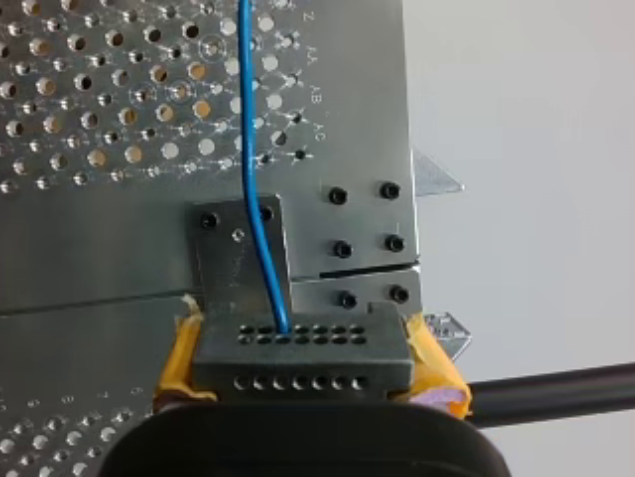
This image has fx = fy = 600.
How far into the scene is the spot at [221, 259], counting from the camera? No need to be exact. Tell me briefly.
Answer:
Depth: 33cm.
How much farther from the camera is the spot at [614, 372] than the spot at [72, 444]? No need to be exact. Tell me briefly.
Answer:
Roughly 6cm farther from the camera.
Tell me: the spot at [518, 66] or the spot at [80, 34], which is nearer the camera? Answer in a sentence.
Answer:
That's the spot at [80, 34].
For the log: distance between the spot at [72, 444] and the spot at [614, 372]? No need to be exact. Tell me briefly.
Answer:
Just about 35cm.
Now find how far the spot at [80, 34] is from the spot at [417, 245]. No need to be exact. Tell me briefly.
Answer:
Best guess: 21cm.
